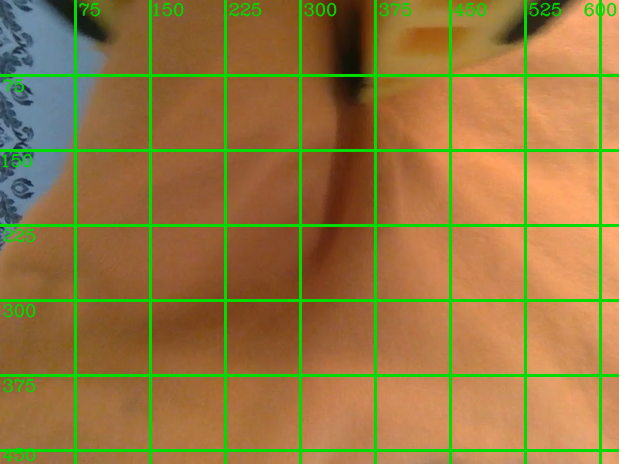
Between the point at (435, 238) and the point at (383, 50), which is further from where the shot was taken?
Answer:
the point at (435, 238)
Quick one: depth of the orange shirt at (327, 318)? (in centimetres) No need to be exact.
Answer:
12cm
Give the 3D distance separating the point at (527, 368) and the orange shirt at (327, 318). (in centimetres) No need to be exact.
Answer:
6cm
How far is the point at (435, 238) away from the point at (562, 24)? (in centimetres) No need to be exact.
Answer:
8cm
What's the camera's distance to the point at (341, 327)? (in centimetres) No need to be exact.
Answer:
12cm
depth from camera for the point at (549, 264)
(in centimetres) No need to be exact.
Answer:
12cm
